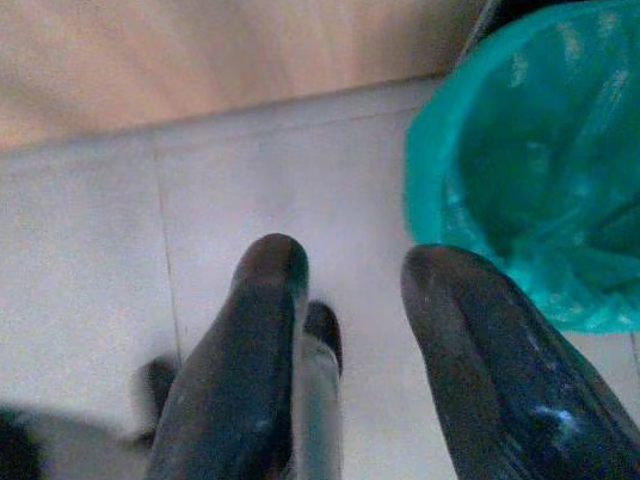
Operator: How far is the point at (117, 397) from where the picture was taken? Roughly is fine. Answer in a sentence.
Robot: From the look of it, the point at (117, 397) is 64 cm from the camera.
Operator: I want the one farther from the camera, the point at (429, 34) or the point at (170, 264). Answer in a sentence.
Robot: When the point at (429, 34) and the point at (170, 264) are compared by camera distance, the farther is the point at (170, 264).
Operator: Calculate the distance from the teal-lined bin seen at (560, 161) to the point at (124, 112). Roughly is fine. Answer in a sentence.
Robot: The teal-lined bin seen at (560, 161) and the point at (124, 112) are 50 cm apart.
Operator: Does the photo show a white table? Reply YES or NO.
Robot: NO
